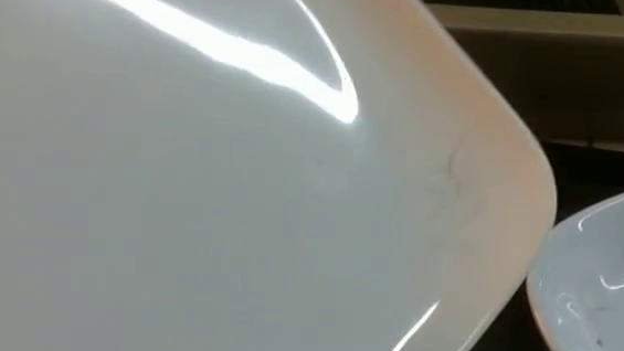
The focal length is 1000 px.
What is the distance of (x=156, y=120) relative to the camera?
12.01 inches

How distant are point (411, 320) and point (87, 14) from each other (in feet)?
0.448

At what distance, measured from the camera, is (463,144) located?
1.106 feet

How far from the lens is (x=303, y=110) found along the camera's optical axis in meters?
0.327

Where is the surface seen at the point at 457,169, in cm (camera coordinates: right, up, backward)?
(4.9, 0.2, -33.6)

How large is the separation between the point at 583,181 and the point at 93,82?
0.250m

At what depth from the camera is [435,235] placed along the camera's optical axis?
330 mm

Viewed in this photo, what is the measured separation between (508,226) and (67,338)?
0.479 feet

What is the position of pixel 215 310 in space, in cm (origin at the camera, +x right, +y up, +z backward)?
(-2.8, -4.0, -29.4)

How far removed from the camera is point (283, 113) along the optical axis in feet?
1.062

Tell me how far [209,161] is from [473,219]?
3.56 inches

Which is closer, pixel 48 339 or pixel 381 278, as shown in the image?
pixel 48 339

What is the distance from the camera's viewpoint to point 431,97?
33.9 cm

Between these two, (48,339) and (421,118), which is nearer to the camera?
(48,339)

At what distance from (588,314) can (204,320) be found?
17.9cm

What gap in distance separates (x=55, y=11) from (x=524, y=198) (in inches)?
6.28

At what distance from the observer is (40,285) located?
277mm

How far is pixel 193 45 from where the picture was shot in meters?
0.318

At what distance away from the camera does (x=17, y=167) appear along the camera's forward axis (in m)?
0.285

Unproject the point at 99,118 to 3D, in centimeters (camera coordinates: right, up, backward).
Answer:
(-6.2, 1.6, -29.8)
